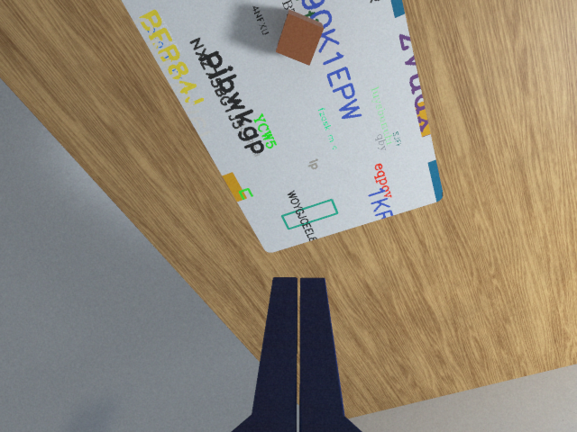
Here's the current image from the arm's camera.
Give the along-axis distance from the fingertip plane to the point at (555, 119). 32.3 centimeters.
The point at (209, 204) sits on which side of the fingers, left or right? Left.
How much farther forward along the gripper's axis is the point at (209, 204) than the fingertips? 31.4 centimeters.
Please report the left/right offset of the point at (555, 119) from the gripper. Right 27.6 centimeters.
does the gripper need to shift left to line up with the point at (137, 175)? Yes.
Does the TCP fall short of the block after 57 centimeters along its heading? No.
